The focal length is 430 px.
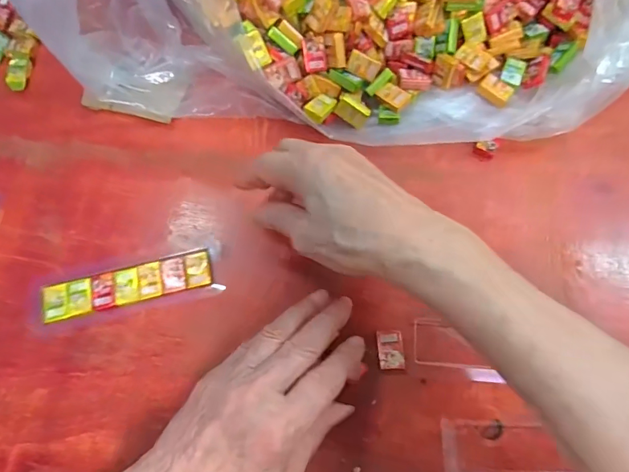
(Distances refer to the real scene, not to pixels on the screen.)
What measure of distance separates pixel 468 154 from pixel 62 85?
0.357 m

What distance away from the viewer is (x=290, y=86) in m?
0.340

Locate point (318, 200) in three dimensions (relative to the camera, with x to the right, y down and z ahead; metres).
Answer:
(0.002, -0.019, 0.227)

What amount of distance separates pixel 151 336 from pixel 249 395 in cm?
11.4

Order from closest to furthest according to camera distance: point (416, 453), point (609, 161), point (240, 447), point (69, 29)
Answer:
1. point (240, 447)
2. point (416, 453)
3. point (69, 29)
4. point (609, 161)

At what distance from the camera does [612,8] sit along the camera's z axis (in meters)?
0.303

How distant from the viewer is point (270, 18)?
12.89 inches

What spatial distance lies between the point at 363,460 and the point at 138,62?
34.1 cm

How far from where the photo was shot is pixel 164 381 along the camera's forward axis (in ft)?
0.970

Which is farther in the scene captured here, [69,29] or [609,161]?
[609,161]

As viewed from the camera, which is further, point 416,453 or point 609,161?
point 609,161

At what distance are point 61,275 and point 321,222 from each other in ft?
0.701

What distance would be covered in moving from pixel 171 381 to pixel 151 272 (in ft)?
0.255

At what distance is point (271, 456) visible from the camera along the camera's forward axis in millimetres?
217

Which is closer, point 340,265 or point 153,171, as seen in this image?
point 340,265

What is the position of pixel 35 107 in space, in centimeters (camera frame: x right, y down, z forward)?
(-24.3, -11.2, 37.5)

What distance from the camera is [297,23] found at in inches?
13.42

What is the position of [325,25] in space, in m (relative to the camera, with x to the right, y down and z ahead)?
(0.008, -0.162, 0.331)

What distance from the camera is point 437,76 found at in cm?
35.8

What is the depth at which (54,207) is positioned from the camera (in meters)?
0.345

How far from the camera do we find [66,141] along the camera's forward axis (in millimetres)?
363

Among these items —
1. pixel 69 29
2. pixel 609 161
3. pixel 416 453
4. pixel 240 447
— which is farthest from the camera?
pixel 609 161

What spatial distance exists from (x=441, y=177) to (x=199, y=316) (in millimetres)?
215
